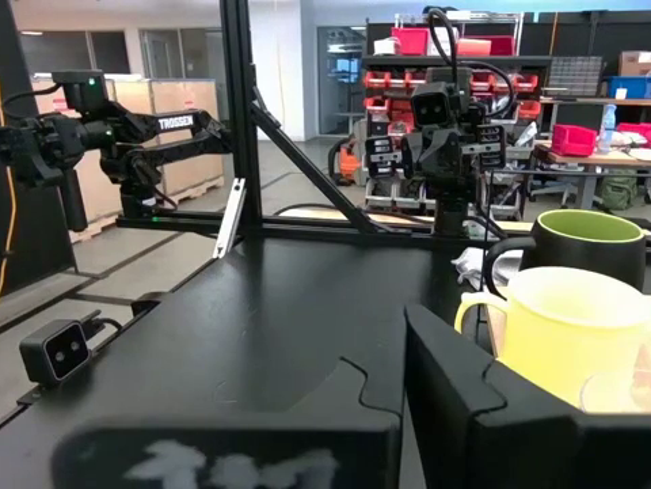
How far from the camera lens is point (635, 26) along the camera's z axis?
3.211 meters

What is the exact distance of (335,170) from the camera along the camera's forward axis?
3569 millimetres

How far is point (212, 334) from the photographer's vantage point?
0.494 m

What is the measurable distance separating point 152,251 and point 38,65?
193.7 centimetres

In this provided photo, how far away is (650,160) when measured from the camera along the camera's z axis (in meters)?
1.753

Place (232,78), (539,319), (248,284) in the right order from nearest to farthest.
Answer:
(539,319), (248,284), (232,78)

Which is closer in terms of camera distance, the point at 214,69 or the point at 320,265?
the point at 320,265

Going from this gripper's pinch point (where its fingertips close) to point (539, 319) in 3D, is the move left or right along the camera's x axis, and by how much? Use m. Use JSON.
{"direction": "right", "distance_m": 0.112}

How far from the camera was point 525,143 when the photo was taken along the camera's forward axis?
1988 mm

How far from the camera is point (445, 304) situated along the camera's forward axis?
0.536 meters

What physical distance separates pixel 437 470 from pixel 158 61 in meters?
4.684

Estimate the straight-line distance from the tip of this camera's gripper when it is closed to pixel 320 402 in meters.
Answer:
0.052

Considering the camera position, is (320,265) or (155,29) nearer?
(320,265)

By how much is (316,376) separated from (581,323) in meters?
0.249

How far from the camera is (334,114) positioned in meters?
4.478

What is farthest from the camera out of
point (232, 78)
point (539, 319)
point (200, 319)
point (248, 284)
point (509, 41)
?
point (509, 41)

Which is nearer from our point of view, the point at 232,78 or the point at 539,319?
the point at 539,319

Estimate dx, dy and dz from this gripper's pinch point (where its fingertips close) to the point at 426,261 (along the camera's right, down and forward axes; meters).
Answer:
(0.136, 0.007, 0.552)

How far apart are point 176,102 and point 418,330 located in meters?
3.665

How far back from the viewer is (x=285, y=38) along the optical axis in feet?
14.136

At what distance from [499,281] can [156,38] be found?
440.9cm

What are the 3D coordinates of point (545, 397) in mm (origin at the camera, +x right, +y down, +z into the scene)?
(30, 21, 58)

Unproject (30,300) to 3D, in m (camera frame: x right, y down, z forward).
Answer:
(-1.397, 0.269, 2.176)

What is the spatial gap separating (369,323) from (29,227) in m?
2.219

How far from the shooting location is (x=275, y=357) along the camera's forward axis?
1.476ft

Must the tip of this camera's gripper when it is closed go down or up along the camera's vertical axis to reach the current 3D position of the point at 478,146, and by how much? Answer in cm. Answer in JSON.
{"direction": "up", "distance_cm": 14.4}

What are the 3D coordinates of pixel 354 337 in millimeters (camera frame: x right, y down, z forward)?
(33, 102, 478)
